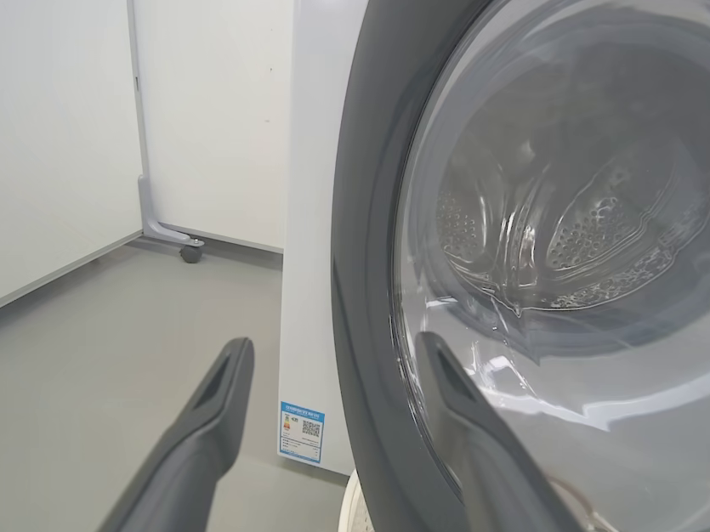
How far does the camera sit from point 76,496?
52.2 cm

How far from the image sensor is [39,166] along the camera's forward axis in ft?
2.779

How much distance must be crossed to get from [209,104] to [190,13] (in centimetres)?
20.2

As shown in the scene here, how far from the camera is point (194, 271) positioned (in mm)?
1182

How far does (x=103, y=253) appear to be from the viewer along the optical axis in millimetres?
1091

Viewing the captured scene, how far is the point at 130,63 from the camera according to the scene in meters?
1.052

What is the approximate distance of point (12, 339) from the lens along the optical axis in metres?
0.795

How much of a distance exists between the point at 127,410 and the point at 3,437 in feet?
0.601

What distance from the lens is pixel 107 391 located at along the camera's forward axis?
710 mm

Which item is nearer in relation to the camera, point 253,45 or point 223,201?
point 253,45

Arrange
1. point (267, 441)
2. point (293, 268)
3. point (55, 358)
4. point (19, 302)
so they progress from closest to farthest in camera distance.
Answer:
point (293, 268)
point (267, 441)
point (55, 358)
point (19, 302)

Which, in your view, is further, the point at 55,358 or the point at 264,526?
the point at 55,358

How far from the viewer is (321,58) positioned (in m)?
0.382

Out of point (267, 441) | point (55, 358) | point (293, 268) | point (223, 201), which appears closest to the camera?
point (293, 268)

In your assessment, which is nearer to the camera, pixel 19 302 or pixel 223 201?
pixel 19 302

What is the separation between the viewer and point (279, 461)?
63.1 cm

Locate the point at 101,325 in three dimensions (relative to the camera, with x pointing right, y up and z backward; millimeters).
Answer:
(-566, -131, -889)

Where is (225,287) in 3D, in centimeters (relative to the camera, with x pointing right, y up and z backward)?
(-35.1, -5.9, -111.9)

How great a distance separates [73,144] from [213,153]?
33.1 centimetres

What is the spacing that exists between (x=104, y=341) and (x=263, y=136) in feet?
2.030

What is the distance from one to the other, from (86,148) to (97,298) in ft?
1.184

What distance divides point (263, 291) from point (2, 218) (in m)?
0.589

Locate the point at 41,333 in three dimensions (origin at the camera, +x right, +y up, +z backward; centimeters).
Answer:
(-66.8, -14.2, -83.0)
